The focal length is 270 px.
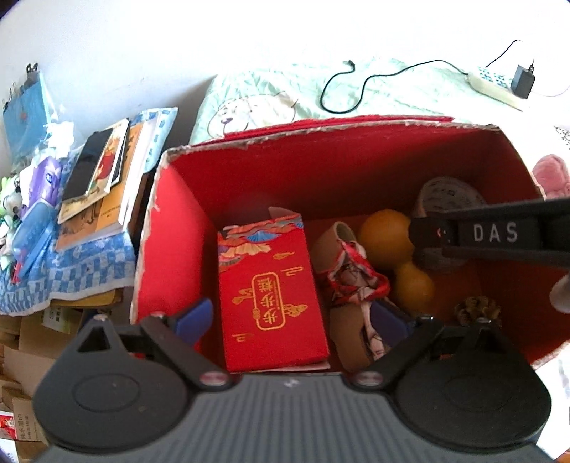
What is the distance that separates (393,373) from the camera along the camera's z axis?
0.06 m

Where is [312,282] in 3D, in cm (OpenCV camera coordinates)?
(1.4, 3.2, 19.0)

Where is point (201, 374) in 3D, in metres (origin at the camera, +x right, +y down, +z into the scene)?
(-0.025, 0.037, 0.062)

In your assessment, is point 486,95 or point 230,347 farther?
point 486,95

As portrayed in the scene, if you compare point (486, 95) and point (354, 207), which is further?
point (486, 95)

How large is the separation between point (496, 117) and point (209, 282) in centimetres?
50.9

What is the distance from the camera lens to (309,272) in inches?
7.62

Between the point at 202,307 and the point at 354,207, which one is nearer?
the point at 202,307

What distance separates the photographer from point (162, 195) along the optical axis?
0.16 meters

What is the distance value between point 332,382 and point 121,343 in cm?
6.8

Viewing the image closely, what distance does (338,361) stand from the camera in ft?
0.60

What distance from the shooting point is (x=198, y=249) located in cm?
20.2

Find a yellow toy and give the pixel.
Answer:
(388, 242)

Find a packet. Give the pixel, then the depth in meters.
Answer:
(271, 296), 0.188 meters

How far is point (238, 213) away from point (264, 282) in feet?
0.23

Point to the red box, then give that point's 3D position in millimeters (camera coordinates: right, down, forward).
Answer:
(171, 228), at (-82, -7, 166)

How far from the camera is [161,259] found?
0.15 metres

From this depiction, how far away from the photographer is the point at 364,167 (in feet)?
0.64

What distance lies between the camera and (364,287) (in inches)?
6.91

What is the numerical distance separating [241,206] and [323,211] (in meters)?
0.07
